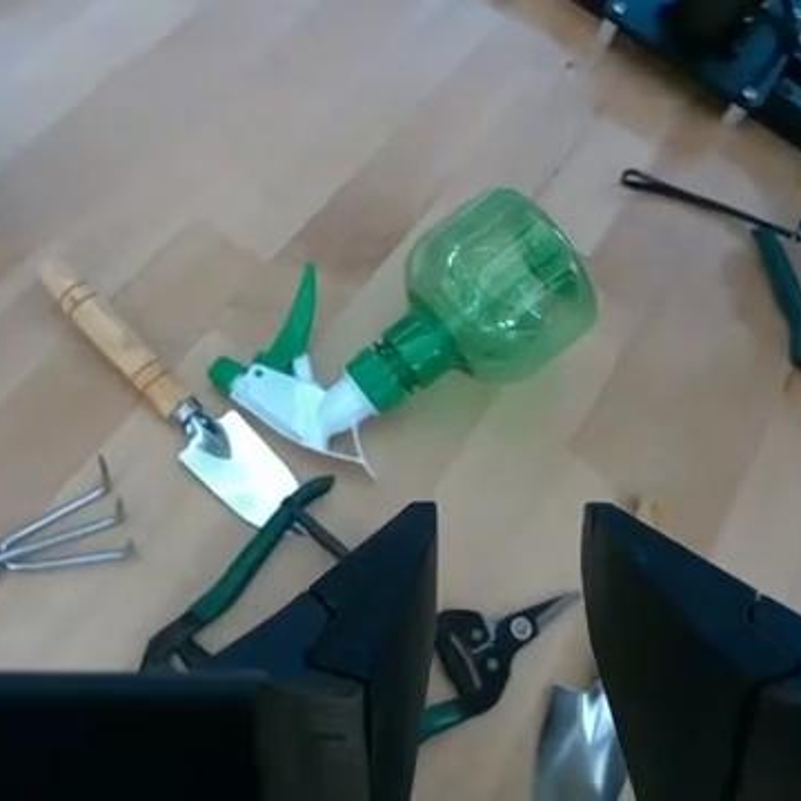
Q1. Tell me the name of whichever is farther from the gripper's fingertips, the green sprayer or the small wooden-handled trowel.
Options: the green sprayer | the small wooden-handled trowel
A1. the small wooden-handled trowel

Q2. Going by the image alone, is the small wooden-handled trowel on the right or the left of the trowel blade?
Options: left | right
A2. left

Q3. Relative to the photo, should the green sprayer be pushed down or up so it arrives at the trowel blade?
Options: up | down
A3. down

